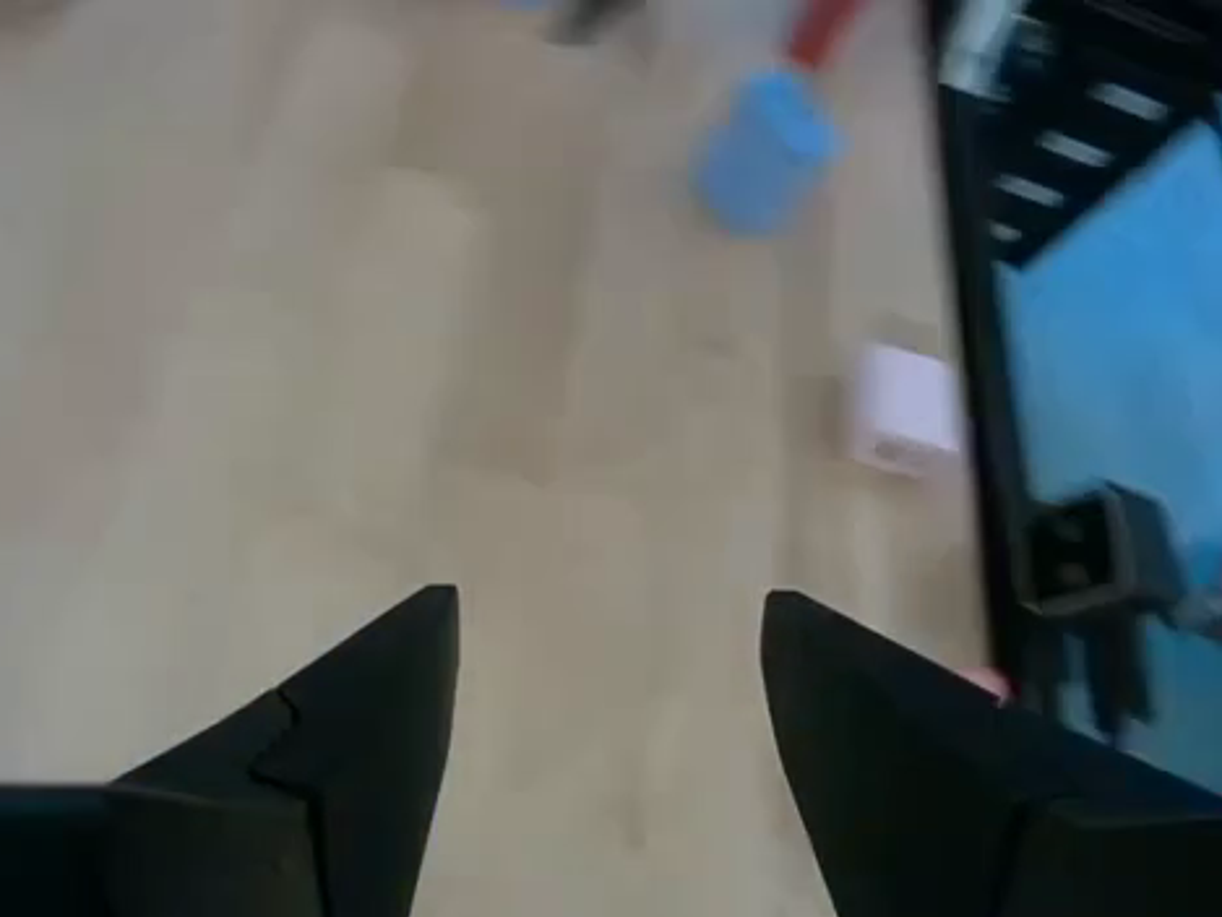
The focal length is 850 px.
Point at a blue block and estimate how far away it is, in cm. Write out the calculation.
Location: (767, 155)
Opposite edges: (719, 123), (811, 183)
Size in the image = √((811 - 719)² + (183 - 123)²) = 110 px
Actual size ≈ 4.7 cm
Depth = focal length · actual size / size in the image = 850 · 4.7 / 110 = 36.3 cm
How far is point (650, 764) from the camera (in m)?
0.277
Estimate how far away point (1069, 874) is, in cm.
5.3
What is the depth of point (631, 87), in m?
0.422
